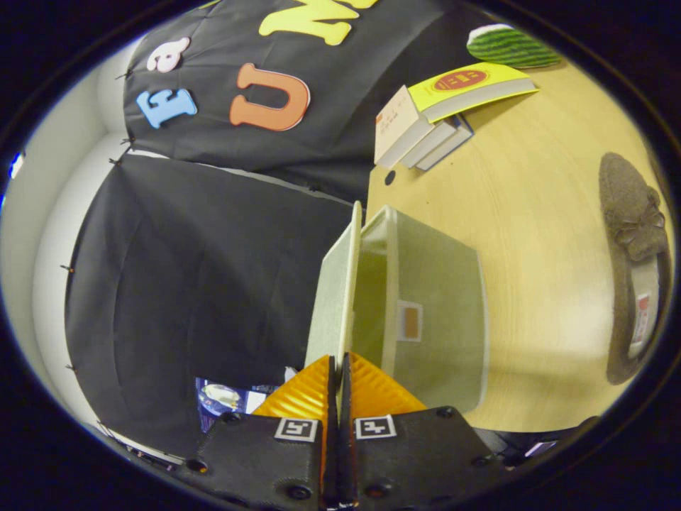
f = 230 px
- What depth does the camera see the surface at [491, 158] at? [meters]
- About 0.319 meters
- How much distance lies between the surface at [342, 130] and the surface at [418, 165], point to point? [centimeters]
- About 38.4 centimeters
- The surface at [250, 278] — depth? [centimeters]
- About 95.4 centimeters
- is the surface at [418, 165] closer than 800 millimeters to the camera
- Yes
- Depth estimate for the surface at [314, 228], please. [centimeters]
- About 104.9 centimeters
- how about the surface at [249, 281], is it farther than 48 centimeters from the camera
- Yes
